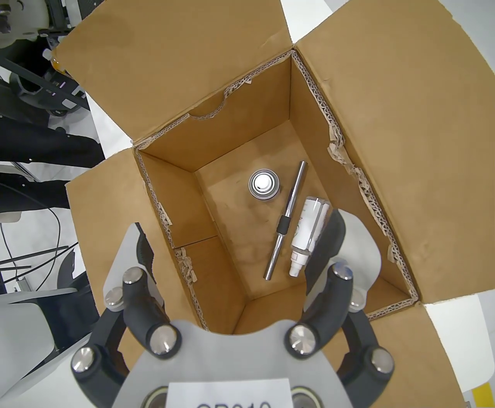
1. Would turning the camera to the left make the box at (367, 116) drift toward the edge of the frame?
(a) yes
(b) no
a
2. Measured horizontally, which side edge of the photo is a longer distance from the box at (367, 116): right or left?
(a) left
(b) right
a
